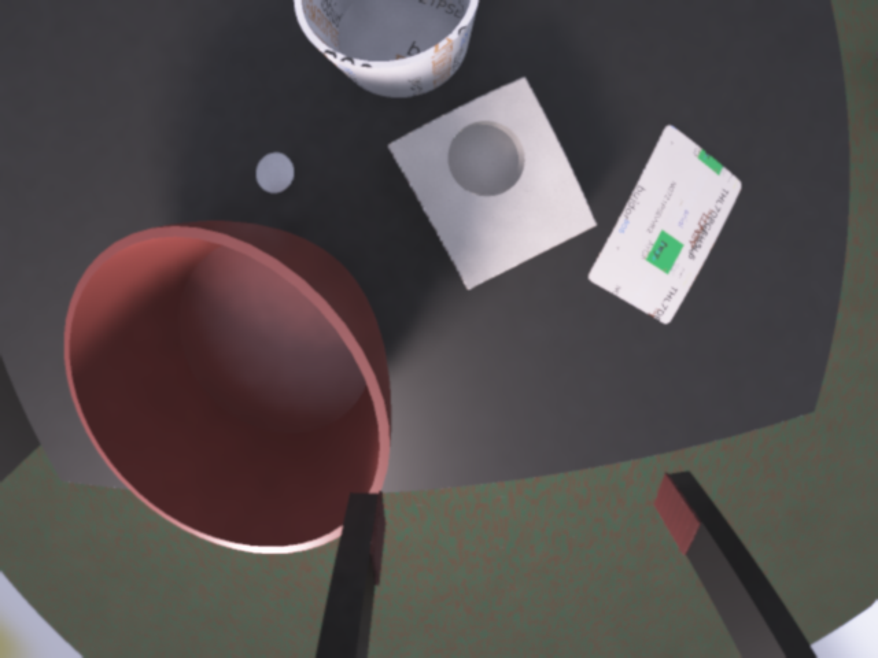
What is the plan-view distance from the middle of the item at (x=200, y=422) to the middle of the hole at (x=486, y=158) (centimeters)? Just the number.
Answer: 13.3
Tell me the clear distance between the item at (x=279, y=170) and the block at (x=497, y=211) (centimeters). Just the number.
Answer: 4.6
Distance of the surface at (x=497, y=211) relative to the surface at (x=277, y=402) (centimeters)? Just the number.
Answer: 14.6
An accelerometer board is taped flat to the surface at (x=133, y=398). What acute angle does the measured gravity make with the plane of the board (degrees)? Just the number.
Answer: 9
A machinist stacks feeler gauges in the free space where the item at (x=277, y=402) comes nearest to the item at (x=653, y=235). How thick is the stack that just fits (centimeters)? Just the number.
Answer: 10.0
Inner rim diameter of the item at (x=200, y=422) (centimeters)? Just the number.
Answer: 13.2
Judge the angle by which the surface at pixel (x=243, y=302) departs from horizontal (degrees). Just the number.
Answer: 0
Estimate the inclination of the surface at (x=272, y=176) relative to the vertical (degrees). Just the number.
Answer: 90
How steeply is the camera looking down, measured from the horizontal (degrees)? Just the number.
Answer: 69
